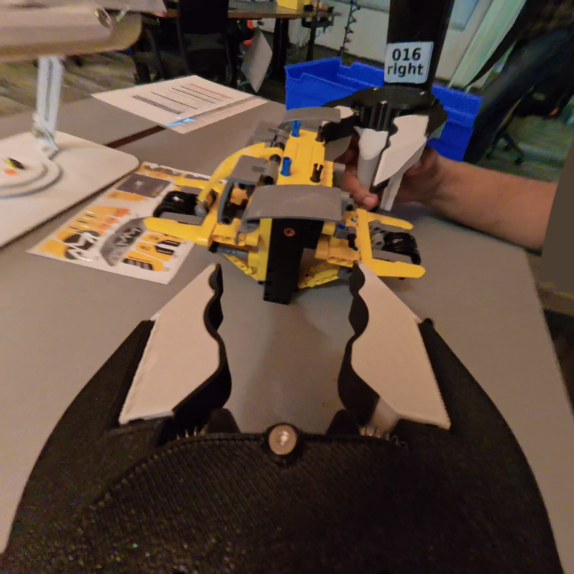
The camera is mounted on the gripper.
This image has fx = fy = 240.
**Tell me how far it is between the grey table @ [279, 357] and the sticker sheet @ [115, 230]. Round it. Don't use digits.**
twenty-one centimetres

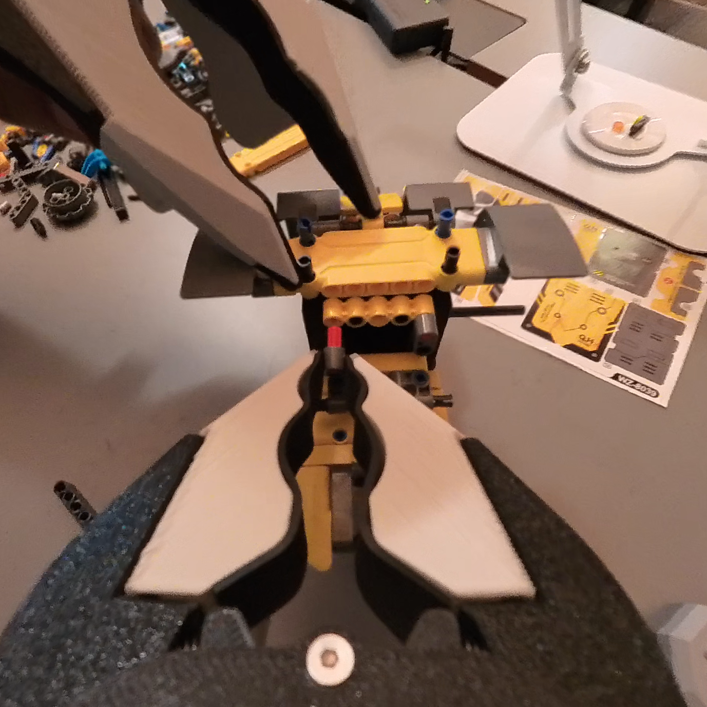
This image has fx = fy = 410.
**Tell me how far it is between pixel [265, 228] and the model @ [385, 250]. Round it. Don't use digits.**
four centimetres

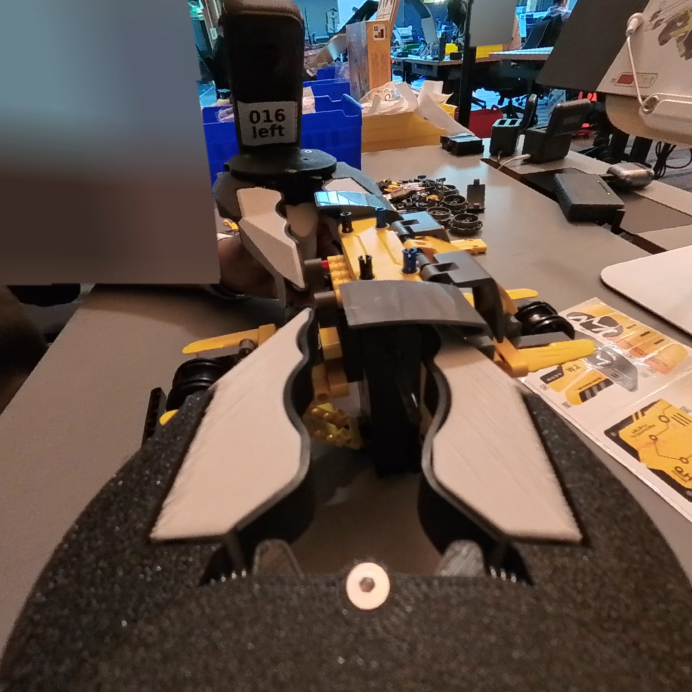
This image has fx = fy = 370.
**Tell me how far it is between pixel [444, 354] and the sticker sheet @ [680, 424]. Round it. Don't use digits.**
twenty centimetres

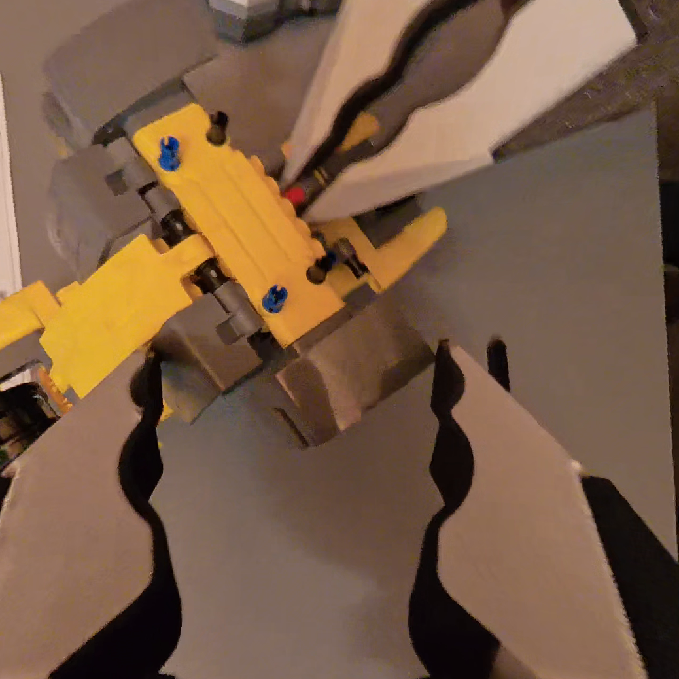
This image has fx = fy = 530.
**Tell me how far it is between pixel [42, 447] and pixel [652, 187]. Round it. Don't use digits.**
forty-one centimetres

